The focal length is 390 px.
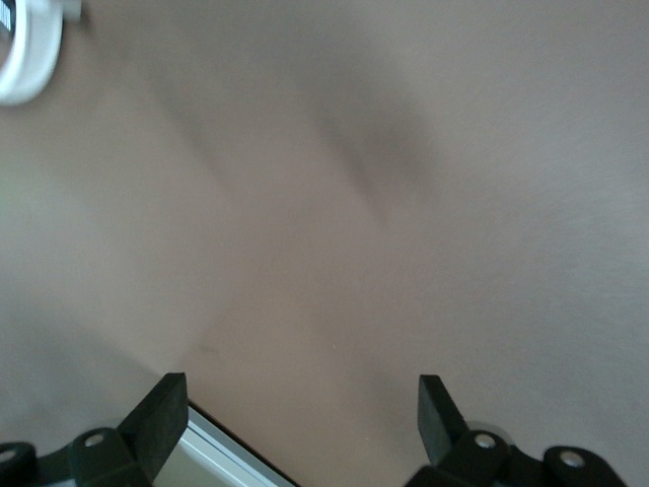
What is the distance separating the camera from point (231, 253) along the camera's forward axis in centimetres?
29.9

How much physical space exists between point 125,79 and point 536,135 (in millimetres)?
260

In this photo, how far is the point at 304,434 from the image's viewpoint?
36.6 centimetres

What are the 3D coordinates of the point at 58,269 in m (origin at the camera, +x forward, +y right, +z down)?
(0.368, -0.255, 0.020)

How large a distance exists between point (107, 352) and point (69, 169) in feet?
0.63

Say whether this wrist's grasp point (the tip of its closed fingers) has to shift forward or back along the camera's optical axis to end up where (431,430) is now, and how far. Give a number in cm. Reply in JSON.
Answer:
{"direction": "back", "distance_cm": 3.2}

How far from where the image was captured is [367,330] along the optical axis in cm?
29.2

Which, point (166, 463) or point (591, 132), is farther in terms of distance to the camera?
point (166, 463)

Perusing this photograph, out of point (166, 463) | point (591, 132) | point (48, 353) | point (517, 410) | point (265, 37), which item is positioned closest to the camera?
point (591, 132)

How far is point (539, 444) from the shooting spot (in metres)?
0.29

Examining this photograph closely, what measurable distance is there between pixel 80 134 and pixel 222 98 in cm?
12.7

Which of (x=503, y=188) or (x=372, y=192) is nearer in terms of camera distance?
(x=503, y=188)

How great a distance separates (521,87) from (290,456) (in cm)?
36.9

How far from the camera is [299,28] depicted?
0.22 m

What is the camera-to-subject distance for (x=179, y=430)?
0.14m

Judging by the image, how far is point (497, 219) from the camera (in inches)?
9.07

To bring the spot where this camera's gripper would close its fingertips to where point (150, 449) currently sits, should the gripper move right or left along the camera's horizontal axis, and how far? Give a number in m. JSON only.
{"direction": "left", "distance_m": 0.044}

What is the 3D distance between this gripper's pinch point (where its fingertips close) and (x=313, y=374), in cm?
17.0

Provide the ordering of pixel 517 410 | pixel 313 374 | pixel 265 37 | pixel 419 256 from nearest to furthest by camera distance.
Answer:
pixel 265 37
pixel 419 256
pixel 517 410
pixel 313 374

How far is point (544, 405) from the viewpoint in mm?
274

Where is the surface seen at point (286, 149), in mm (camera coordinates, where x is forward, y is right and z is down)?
(251, -26, -63)

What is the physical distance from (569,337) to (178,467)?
37.0 centimetres

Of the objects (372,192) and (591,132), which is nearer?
(591,132)

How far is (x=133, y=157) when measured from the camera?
0.29 m

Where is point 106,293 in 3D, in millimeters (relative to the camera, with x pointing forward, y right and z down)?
(362, -205, 43)

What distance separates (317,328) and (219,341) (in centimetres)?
9.8

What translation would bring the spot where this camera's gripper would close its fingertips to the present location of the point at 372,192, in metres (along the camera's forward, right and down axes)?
(0.082, 0.038, -0.097)
